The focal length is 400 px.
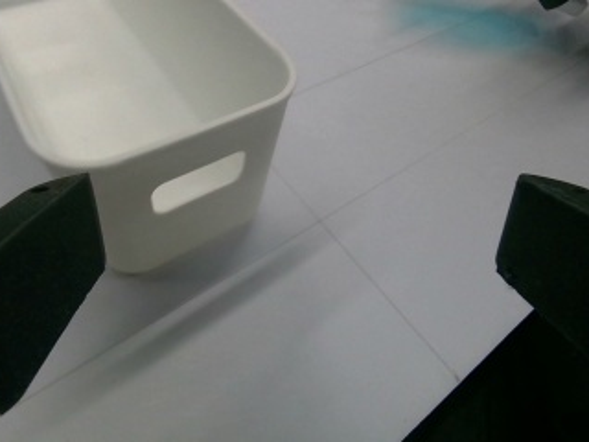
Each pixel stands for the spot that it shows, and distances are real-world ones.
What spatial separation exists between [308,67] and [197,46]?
11.4cm

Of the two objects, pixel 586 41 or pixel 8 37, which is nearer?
pixel 8 37

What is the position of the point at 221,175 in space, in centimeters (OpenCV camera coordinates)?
(-4.4, -2.7, 23.6)

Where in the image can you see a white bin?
(199, 185)

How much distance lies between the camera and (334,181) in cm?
25.0

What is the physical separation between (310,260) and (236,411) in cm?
8.4

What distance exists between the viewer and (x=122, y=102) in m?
0.25

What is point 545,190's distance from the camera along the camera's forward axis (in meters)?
0.08

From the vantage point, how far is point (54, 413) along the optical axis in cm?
16.0

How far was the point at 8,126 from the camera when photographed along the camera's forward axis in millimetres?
232

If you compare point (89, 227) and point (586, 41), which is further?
point (586, 41)

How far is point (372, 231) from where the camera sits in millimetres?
235

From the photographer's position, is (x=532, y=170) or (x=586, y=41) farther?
(x=586, y=41)

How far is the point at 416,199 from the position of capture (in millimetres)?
253

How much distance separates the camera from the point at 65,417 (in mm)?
160

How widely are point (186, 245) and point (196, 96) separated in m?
0.10

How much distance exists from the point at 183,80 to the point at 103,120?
0.06 metres

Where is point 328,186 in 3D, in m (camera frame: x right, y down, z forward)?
(0.020, -0.021, 0.247)
